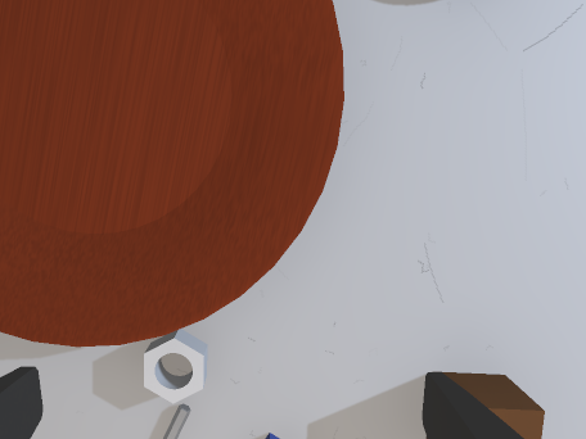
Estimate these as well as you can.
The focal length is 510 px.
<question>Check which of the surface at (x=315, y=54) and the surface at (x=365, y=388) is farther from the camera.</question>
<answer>The surface at (x=365, y=388).</answer>
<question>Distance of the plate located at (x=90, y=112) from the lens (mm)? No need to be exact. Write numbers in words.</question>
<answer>Two hundred nine millimetres.</answer>
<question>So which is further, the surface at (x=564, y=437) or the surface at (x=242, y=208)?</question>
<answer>The surface at (x=564, y=437).</answer>
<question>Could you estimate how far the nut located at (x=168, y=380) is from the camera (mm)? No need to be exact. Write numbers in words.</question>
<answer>Two hundred twenty-two millimetres.</answer>
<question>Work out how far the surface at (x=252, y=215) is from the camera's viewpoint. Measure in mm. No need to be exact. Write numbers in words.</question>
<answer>Two hundred eight millimetres.</answer>
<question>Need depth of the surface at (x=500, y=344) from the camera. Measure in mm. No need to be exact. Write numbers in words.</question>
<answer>Two hundred thirty-five millimetres.</answer>
